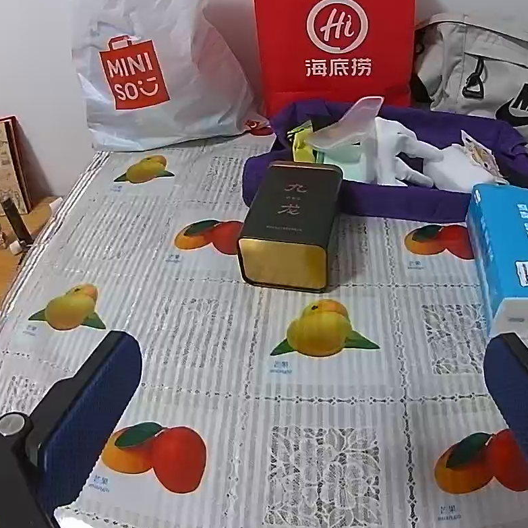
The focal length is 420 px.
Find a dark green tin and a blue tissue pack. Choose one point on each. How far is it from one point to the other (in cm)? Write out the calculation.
Dark green tin: at (290, 214), depth ~ 37.0 cm
Blue tissue pack: at (525, 261), depth ~ 32.4 cm
Offset across the image ~ 20.8 cm
Depth offset = 37.0 - 32.4 = 4.6 cm
Straight-line distance = sqrt(offset across the image**2 + depth offset**2) = sqrt(20.8**2 + 4.6**2) = 21.3 cm
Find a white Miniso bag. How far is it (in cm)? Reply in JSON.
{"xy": [144, 38], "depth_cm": 45.4}
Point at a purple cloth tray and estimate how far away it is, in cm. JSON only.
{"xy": [394, 201], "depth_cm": 45.0}
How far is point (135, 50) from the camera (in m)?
0.461
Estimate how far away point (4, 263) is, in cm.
64.6
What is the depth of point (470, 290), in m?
0.379
